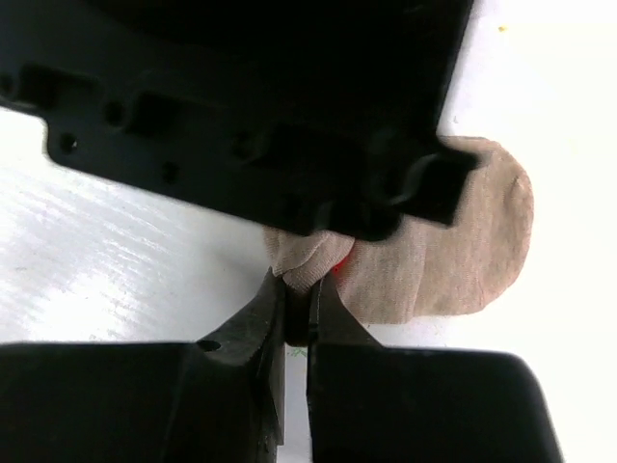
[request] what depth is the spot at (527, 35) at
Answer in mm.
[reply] 193 mm
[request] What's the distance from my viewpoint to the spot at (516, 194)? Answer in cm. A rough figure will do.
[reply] 17 cm
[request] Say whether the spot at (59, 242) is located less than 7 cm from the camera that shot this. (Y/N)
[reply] N
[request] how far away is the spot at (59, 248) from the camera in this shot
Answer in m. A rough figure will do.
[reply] 0.14 m
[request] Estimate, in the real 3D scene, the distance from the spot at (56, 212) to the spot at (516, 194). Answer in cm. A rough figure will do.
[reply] 19 cm
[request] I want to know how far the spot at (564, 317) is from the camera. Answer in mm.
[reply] 195 mm
